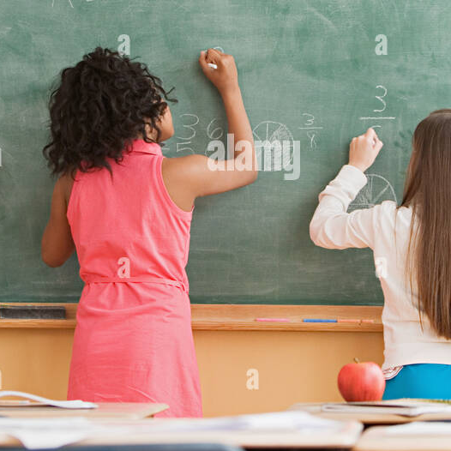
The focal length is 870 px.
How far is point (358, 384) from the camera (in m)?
1.985
